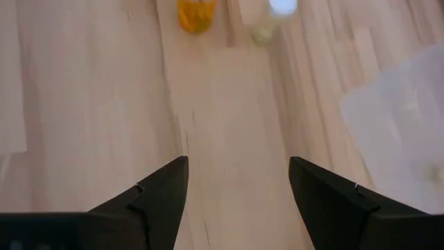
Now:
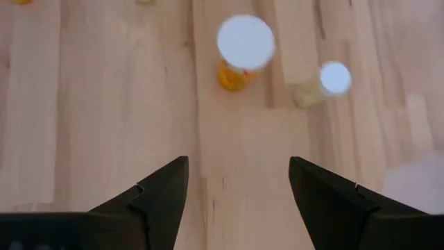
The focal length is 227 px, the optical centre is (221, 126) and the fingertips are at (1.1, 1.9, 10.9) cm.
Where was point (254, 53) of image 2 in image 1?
out of view
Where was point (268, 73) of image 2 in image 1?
[225, 4]
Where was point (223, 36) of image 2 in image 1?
out of view
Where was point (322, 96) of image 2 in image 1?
[274, 20]
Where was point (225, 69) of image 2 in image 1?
[183, 2]
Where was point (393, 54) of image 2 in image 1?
out of view
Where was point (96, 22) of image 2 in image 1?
out of view
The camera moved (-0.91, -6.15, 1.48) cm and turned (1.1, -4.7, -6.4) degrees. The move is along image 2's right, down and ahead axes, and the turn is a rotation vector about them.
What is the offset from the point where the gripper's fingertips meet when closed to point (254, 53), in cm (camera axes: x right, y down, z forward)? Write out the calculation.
Match in image 1: out of view, so can't triangulate
Estimated depth ≈ 17.2 cm
Right of the camera = (x − centre x) × depth / focal length = (254 − 221) × 17.2 / 227 = 2.5 cm
Down from the camera = (y − centre y) × depth / focal length = (53 − 126) × 17.2 / 227 = -5.5 cm
From the fingertips = (right, down, depth) − fingertips = (2.5, -5.5, 17.2) − (1.1, 1.9, 10.9) = (1.4, -7.4, 6.3) cm
Between the fingers? no
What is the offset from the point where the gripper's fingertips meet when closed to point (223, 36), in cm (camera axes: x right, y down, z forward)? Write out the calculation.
Match in image 1: out of view, so can't triangulate
Estimated depth ≈ 17.2 cm
Right of the camera = (x − centre x) × depth / focal length = (223 − 221) × 17.2 / 227 = 0.2 cm
Down from the camera = (y − centre y) × depth / focal length = (36 − 126) × 17.2 / 227 = -6.8 cm
From the fingertips = (right, down, depth) − fingertips = (0.2, -6.8, 17.2) − (1.1, 1.9, 10.9) = (-0.9, -8.7, 6.3) cm
Between the fingers? no
